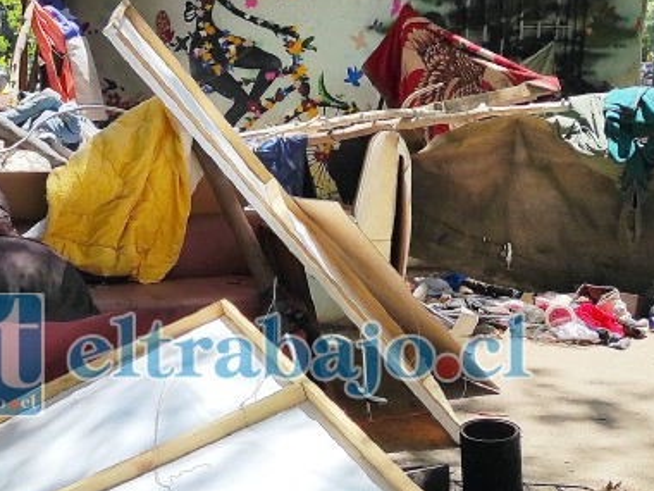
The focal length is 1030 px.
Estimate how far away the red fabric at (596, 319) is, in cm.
635.2
